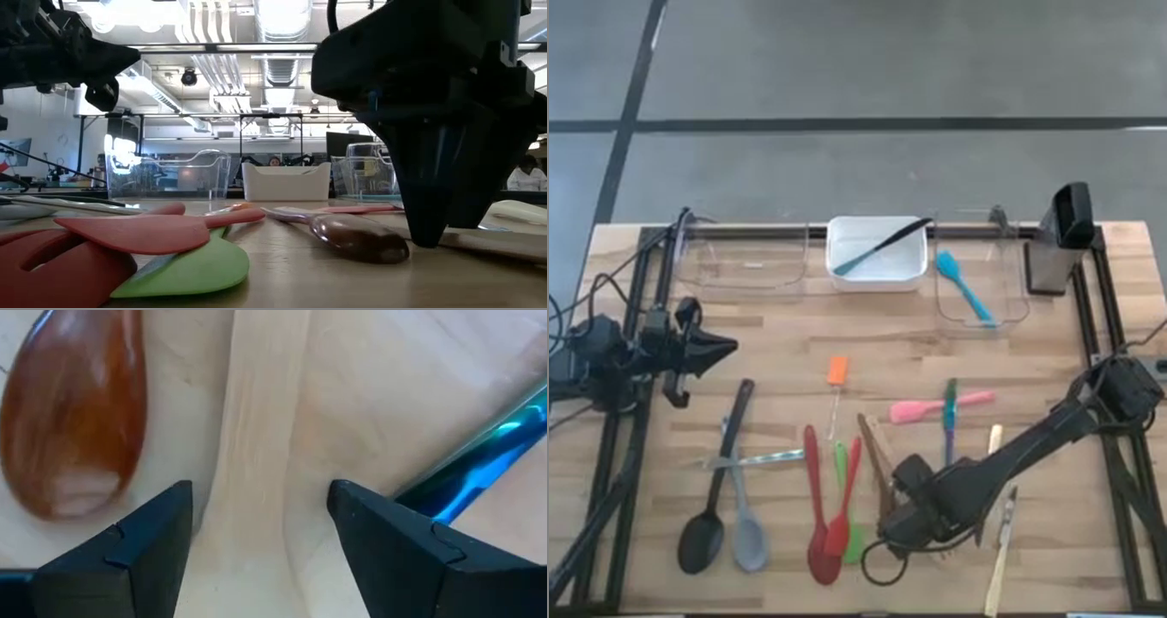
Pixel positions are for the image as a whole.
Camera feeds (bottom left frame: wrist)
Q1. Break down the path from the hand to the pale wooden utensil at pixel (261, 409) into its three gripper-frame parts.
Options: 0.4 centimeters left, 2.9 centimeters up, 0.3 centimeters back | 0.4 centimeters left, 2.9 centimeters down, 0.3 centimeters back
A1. 0.4 centimeters left, 2.9 centimeters up, 0.3 centimeters back

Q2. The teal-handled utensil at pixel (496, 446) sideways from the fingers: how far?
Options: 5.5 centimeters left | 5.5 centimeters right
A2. 5.5 centimeters right

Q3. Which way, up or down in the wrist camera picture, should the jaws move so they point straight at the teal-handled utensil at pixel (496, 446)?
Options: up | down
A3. up

